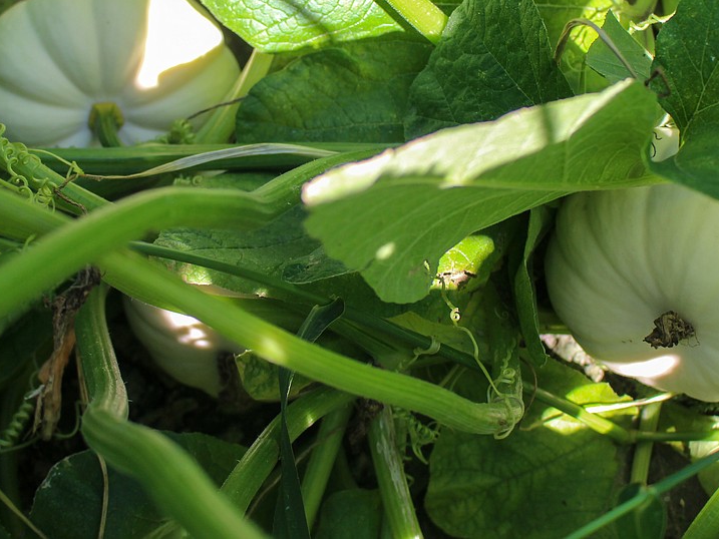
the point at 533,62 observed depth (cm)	75.8
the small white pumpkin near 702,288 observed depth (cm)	75.0
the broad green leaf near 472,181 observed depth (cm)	59.0
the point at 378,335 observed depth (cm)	79.7
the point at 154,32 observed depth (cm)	94.1
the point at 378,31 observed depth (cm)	84.1
